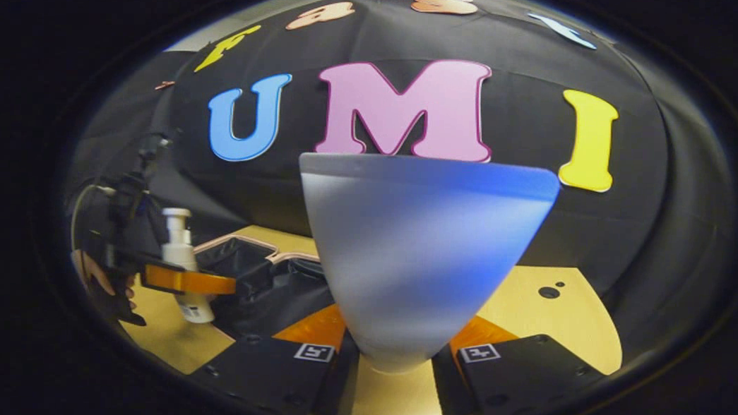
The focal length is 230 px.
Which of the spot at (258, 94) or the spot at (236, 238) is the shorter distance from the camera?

spot at (258, 94)

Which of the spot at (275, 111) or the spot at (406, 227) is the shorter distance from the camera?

spot at (406, 227)

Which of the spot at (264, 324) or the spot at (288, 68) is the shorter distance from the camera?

spot at (264, 324)

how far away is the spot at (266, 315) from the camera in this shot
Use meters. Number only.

0.328

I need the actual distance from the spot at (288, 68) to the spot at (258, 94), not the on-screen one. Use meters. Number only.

0.109

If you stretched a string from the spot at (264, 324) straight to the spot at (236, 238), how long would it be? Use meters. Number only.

0.345

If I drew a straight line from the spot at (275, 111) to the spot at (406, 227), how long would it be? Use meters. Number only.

0.567

